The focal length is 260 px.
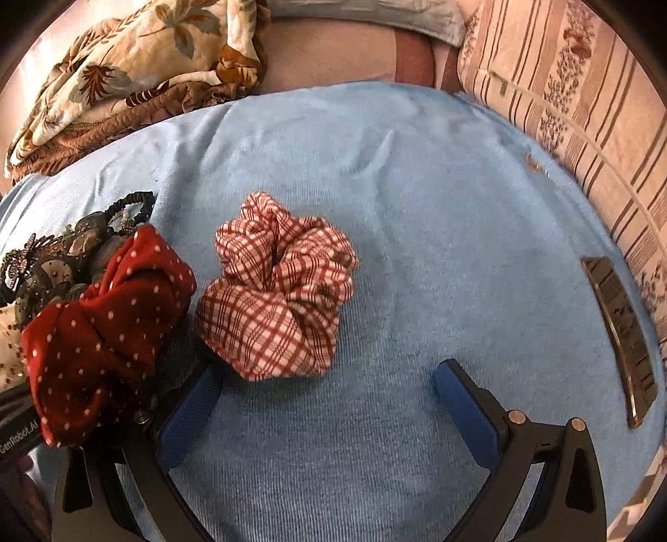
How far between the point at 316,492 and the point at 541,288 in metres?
0.176

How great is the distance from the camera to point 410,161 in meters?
0.194

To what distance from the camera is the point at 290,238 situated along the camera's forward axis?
113 mm

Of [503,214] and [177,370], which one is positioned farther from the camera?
[503,214]

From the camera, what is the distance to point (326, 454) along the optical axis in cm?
8.6

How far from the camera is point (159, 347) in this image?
80 millimetres

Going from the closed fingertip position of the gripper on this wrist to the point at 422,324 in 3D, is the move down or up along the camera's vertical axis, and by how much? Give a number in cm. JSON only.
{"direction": "up", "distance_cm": 1.8}

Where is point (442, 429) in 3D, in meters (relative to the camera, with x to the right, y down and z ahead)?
(0.049, 0.061, 0.090)

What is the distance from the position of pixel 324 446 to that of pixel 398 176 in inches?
7.27

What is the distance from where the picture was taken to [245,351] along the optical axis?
3.24 inches

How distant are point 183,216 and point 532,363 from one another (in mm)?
242

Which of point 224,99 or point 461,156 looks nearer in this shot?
point 461,156

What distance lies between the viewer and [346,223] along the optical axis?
0.152 metres

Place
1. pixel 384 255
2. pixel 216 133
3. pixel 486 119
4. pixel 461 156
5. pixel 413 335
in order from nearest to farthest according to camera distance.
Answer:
pixel 413 335, pixel 384 255, pixel 461 156, pixel 216 133, pixel 486 119

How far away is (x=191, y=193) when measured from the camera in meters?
0.172

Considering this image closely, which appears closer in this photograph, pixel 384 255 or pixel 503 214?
pixel 384 255

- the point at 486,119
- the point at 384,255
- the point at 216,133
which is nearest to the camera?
the point at 384,255

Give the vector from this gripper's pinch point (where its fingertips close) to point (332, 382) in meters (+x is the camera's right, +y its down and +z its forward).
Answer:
(0.000, 0.004, -0.026)

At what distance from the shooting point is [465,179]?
0.608 feet

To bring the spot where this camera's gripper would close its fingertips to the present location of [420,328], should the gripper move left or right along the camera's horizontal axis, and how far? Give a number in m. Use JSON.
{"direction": "right", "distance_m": 0.042}

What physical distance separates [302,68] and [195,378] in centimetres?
48.5

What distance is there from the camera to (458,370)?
0.293ft

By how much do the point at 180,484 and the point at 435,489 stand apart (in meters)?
0.110

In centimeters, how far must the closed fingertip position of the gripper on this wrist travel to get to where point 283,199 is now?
10.7

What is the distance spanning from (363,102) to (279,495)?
1.296ft

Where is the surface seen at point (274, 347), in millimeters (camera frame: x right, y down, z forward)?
(-18, 20, 80)

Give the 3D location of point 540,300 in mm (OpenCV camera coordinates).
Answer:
(136, 8, 123)
